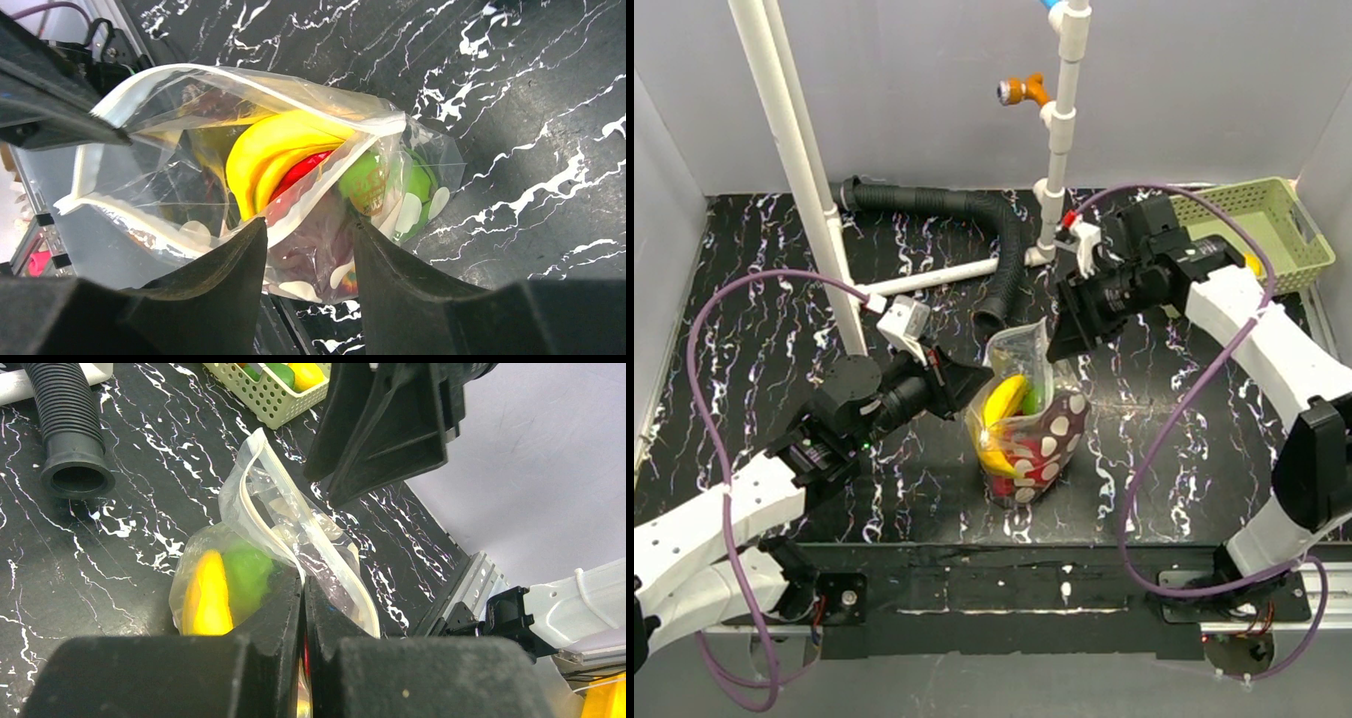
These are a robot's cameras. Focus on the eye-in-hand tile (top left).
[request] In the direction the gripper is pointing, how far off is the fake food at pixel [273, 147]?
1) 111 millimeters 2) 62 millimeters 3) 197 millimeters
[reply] 1
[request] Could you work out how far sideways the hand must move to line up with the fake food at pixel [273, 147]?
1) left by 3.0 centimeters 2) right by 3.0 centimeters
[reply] 1
